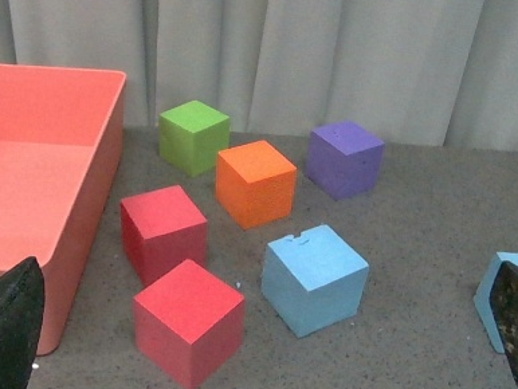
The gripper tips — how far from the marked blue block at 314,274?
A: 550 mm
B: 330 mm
B
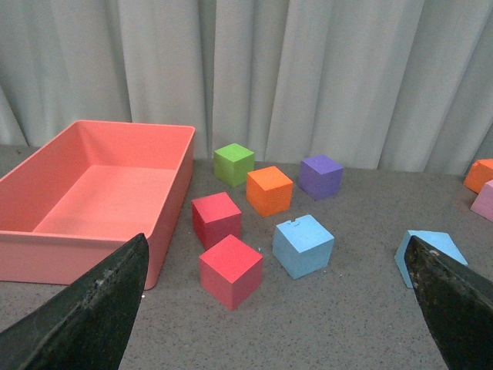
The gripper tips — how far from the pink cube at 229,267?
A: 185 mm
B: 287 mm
B
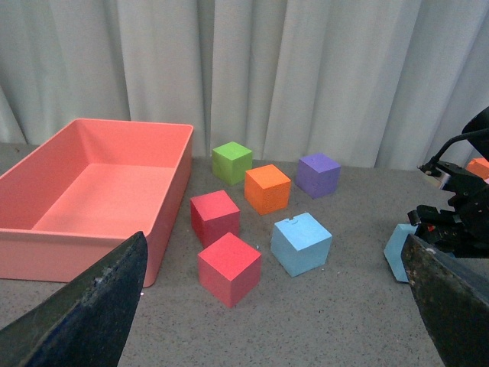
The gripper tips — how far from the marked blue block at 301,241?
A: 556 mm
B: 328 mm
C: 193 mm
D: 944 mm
B
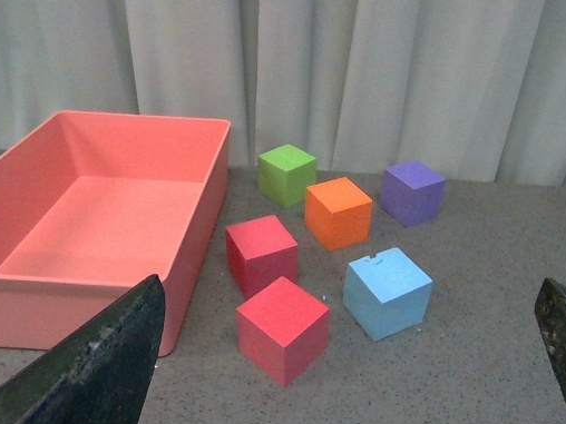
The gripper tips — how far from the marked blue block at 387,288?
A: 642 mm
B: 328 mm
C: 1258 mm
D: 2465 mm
B
